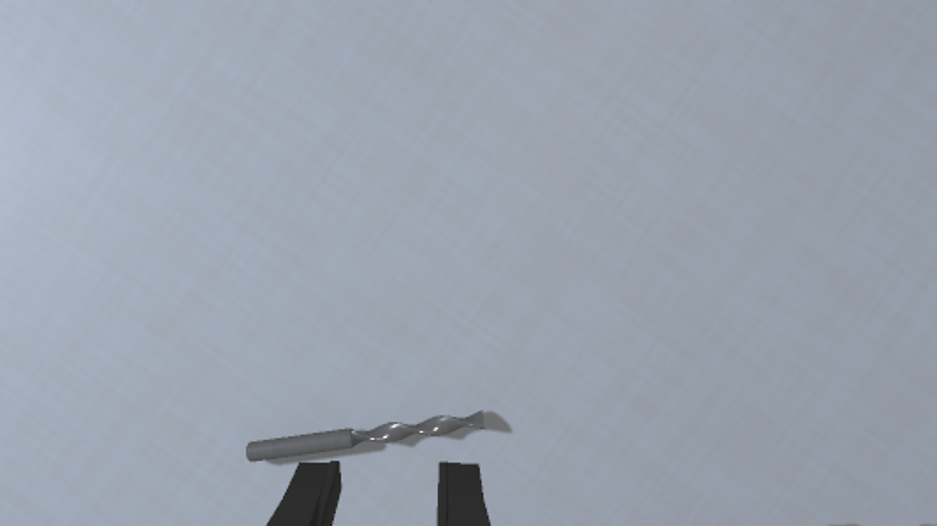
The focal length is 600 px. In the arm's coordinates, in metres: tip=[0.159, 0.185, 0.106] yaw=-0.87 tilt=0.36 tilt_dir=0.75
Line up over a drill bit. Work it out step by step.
Drill bit: pixel (355, 437)
Where the gripper would land: (419, 396)
Error right in the image: about -0.016 m
Error up in the image: about -0.010 m
Image right, in the arm's axes = (cos(yaw), sin(yaw)) = (cos(-0.87), sin(-0.87)) = (0.645, -0.764)
Image up, in the arm's axes = (-sin(yaw), cos(yaw)) = (0.764, 0.645)
Move = error right * image right + error up * image up = -0.016 * (0.645, -0.764) + (-0.010) * (0.764, 0.645) = (-0.018, 0.006) m
New position = tip + move = (0.159, 0.185) + (-0.018, 0.006) = (0.141, 0.191) m
Distance to move = sqrt((-0.018)^2 + 0.006^2) = 0.019 m
Already lined up (within 0.02 m)? 0.019 < 0.02, so yes
